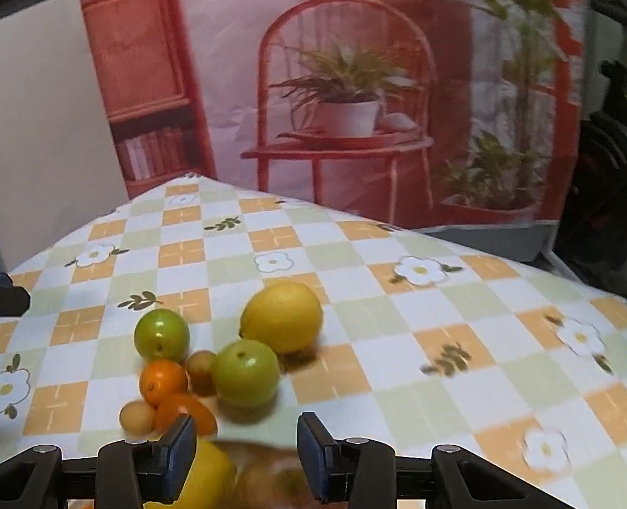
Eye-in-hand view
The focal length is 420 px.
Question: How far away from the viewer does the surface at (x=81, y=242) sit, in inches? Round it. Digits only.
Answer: 20

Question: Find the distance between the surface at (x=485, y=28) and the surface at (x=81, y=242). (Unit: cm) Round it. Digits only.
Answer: 98

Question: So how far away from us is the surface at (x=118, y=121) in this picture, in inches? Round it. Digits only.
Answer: 32

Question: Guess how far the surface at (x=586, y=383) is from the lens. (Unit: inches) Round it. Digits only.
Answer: 11

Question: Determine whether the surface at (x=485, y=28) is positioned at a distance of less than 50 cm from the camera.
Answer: no

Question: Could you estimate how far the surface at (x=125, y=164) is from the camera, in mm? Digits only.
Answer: 851

